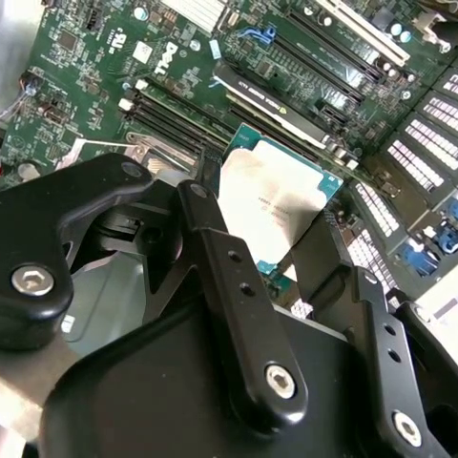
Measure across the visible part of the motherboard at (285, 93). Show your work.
Real size ≈ 32.0 cm
Opposite edges: (35, 93), (424, 93)
Size in pixels = 424 − 35 = 389 px
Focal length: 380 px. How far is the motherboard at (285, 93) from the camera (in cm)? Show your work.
Depth = focal length × real size / size in pixels = 380 × 32.0 / 389 = 31.3 cm
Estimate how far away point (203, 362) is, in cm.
6.9
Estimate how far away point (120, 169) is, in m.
0.107
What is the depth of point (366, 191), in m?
0.318
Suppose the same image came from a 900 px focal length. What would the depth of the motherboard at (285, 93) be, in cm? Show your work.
Depth = focal length × real size / size in pixels = 900 × 32.0 / 389 = 74.0 cm
